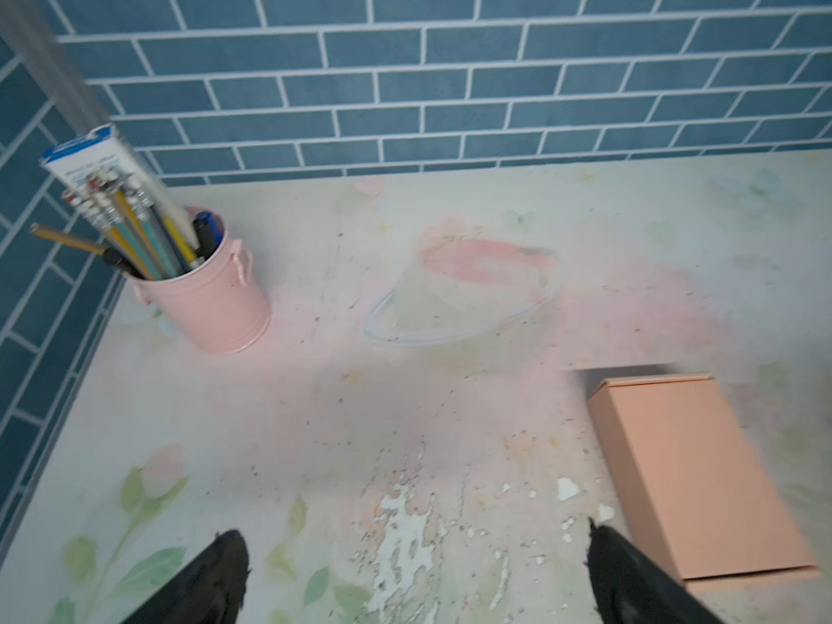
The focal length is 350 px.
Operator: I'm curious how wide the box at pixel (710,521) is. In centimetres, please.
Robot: Maybe 12.1cm.
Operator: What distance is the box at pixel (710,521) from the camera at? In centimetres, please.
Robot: Roughly 26.8cm.
